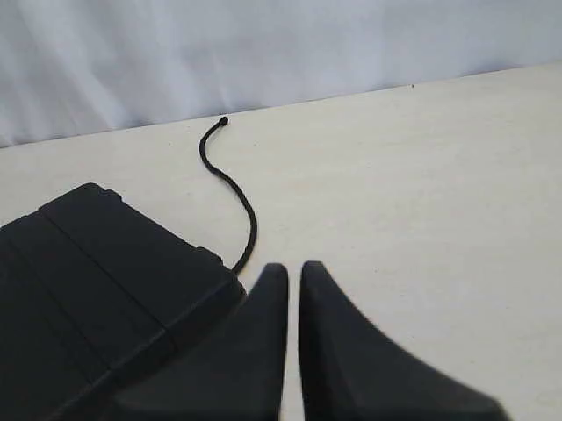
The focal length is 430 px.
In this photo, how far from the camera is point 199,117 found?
0.76 metres

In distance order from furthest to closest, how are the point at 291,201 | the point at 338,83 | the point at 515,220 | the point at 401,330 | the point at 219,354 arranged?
the point at 338,83, the point at 291,201, the point at 515,220, the point at 401,330, the point at 219,354

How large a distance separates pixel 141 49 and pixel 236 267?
443 mm

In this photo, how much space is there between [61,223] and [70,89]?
0.41 metres

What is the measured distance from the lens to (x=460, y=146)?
529mm

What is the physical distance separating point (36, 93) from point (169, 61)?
0.797 feet

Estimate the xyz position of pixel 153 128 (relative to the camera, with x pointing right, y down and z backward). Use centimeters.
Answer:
(-22.0, -11.2, -75.0)

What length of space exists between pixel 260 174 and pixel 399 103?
0.25 metres

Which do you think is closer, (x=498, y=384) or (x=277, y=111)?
(x=498, y=384)

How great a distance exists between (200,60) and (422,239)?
0.47m

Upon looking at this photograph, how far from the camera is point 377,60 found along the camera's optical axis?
685 millimetres

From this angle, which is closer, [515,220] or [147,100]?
[515,220]

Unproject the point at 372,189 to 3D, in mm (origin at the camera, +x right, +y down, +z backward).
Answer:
(104, -4, -488)

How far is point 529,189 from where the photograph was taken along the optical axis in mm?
441

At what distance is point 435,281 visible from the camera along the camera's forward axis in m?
0.36

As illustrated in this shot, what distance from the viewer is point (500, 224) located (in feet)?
1.33

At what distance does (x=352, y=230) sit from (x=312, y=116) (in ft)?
0.95

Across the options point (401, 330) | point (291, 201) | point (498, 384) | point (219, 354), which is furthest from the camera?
point (291, 201)

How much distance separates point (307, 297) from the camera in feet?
0.31

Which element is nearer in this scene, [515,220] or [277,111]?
[515,220]

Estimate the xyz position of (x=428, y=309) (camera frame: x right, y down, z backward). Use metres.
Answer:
(0.117, 0.092, -0.344)

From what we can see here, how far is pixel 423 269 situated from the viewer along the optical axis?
37.8 centimetres

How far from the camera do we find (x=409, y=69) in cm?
69.4
